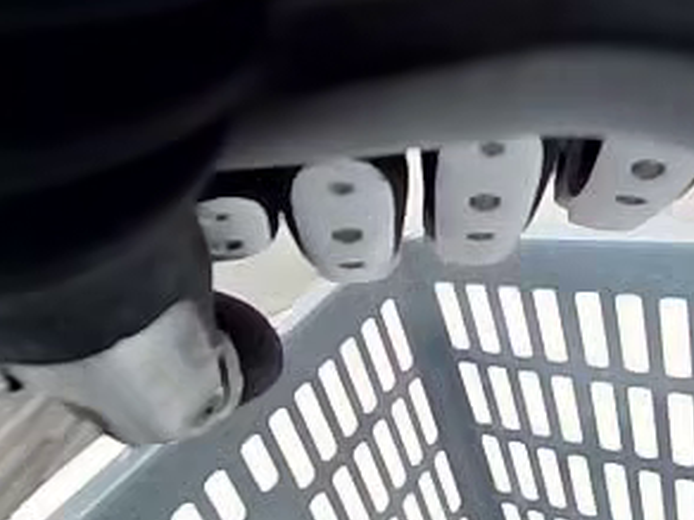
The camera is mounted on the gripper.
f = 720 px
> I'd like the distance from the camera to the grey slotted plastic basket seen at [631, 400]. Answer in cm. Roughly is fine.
26
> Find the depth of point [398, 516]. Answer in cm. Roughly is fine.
29
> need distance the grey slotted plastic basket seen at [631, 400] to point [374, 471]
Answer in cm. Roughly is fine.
10
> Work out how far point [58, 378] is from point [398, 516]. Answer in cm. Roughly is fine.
23
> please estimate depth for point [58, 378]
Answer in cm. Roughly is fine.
8
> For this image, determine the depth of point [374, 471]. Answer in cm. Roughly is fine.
27
